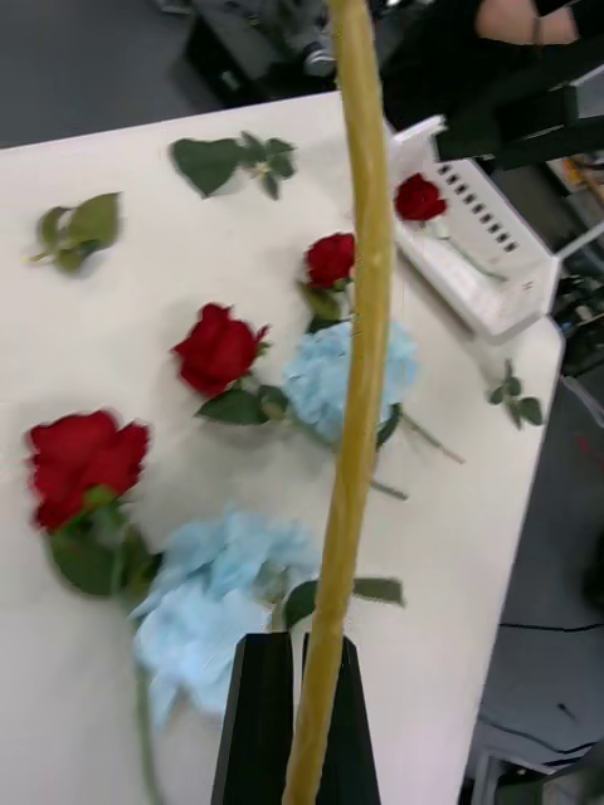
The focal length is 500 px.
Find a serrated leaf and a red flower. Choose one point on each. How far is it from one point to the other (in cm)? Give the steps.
Serrated leaf: at (233, 406), depth ≈ 44.4 cm
Red flower: at (217, 350), depth ≈ 42.8 cm
Offset in the image plane ≈ 5.1 cm
Depth offset = 44.4 - 42.8 = 1.6 cm
Total distance = sqrt(offset in the image plane^2 + depth offset^2) = sqrt(5.1^2 + 1.6^2) = 5.3 cm
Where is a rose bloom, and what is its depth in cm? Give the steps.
Location: (330, 260)
Edges: (330, 237), (330, 289)
Size in pixels = 289 - 237 = 52 px
Actual size ≈ 6.5 cm
Distance = focal length * actual size / size in pixels = 500 * 6.5 / 52 = 62.5 cm
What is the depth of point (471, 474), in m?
0.673
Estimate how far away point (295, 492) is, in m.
0.488
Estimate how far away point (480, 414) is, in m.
0.756
